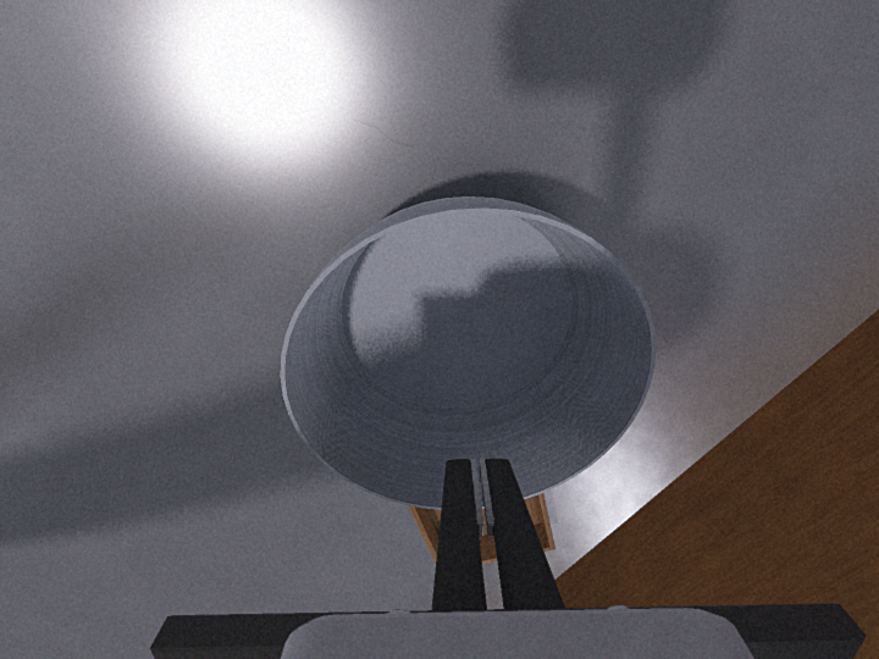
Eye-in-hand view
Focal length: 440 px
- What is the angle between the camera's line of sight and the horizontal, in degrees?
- Approximately 59°.
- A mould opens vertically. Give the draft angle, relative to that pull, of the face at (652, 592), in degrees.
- Approximately 0°.
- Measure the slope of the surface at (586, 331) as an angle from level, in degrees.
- Approximately 71°.
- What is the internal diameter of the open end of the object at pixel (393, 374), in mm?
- Approximately 130 mm.
